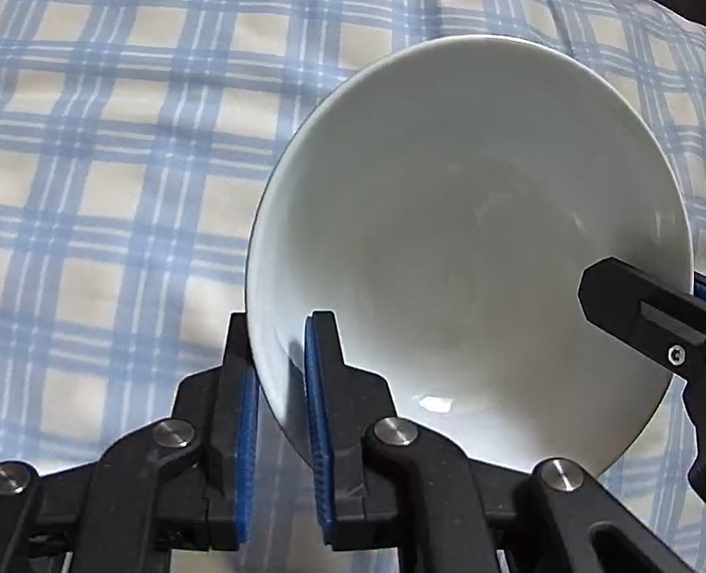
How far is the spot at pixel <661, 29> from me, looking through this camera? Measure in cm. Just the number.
32.4
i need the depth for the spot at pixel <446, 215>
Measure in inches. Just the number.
5.8
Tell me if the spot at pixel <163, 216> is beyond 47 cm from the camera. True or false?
false
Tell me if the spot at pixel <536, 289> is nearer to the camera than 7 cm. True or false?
false
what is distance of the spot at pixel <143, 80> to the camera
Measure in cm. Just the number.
24.3
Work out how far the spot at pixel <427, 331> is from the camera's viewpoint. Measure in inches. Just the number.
6.0
